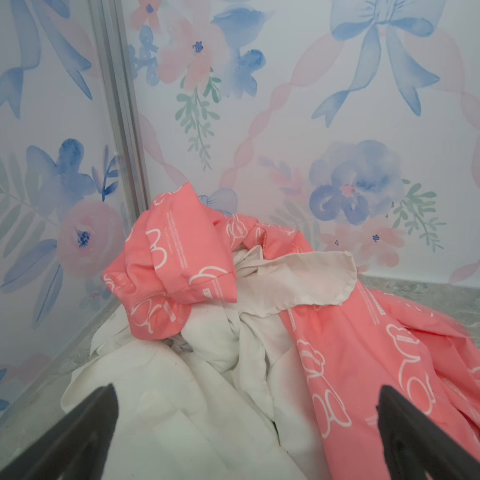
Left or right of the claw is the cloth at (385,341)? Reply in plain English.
With the gripper as reference, the cloth at (385,341) sits to the right.
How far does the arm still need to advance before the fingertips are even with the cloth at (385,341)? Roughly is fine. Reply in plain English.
Projected onto the approach axis, the distance from the fingertips to the cloth at (385,341) comes to 12 cm.
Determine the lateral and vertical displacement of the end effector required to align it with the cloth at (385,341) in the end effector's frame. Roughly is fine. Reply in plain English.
In gripper coordinates, pointing the fingers straight at the cloth at (385,341) calls for a shift of 13 cm to the right and 9 cm down.
